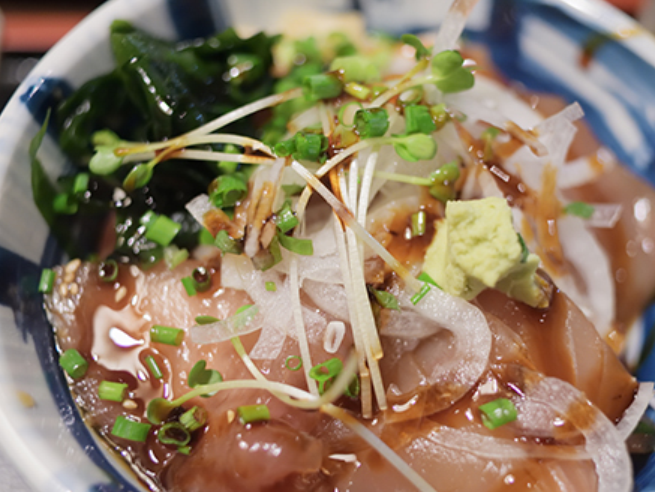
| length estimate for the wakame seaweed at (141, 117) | 5 centimeters. |
